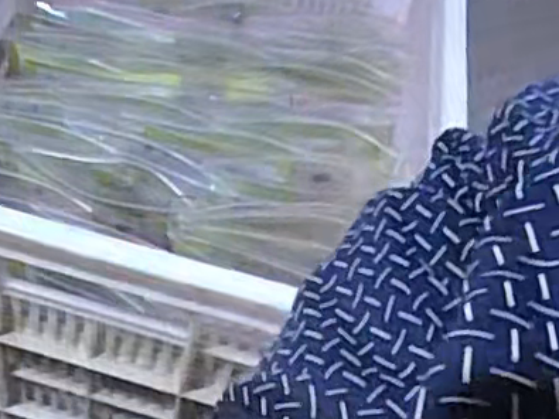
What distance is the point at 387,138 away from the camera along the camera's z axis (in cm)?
73.9

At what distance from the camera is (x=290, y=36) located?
81.9 centimetres

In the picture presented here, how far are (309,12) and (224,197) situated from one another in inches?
11.90

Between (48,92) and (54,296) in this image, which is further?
(48,92)

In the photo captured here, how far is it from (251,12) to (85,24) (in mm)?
164

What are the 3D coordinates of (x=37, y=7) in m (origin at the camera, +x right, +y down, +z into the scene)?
(-0.218, -0.182, 0.762)

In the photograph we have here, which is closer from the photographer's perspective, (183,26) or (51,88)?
(51,88)

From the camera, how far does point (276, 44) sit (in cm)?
80.1

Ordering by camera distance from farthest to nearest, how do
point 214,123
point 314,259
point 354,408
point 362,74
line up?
point 362,74 → point 214,123 → point 314,259 → point 354,408

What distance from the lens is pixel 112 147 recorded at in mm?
672

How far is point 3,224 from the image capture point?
18.62 inches

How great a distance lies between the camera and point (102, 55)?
2.467 ft

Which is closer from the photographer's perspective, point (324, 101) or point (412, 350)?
point (412, 350)

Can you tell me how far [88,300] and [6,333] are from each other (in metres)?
0.077

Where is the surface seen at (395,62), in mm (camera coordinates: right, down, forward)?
(103, -133, 807)

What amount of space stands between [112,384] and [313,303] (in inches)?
10.52

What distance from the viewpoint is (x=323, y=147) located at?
72.2 centimetres

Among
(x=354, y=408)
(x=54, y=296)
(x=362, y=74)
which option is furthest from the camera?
(x=362, y=74)

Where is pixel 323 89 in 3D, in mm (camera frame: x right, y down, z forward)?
(37, -104, 769)

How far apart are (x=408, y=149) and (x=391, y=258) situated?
14.71 inches

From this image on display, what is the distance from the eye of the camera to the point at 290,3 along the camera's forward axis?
89.5 centimetres

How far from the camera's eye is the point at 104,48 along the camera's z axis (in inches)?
29.90

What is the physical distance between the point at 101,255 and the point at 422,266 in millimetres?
193
